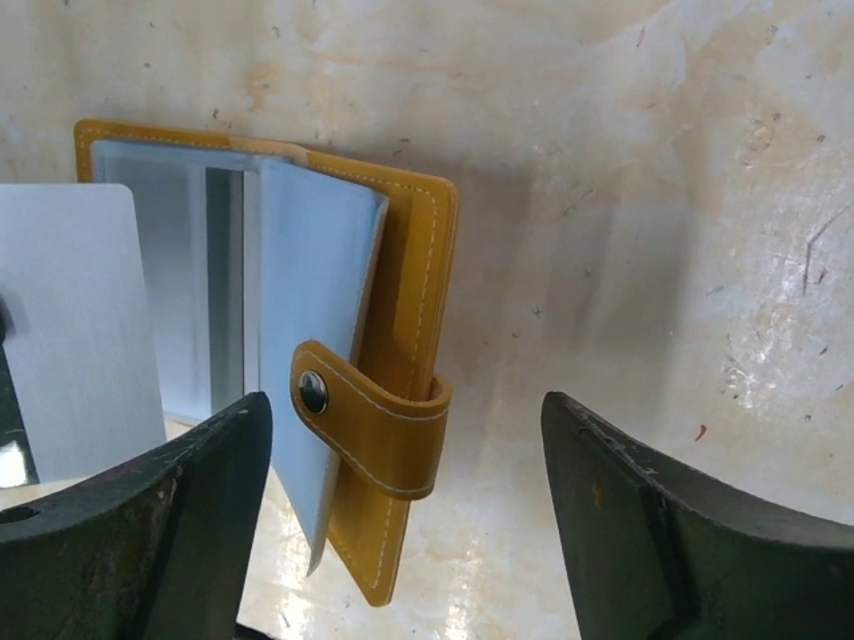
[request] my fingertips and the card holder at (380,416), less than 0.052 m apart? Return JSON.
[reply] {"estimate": true}
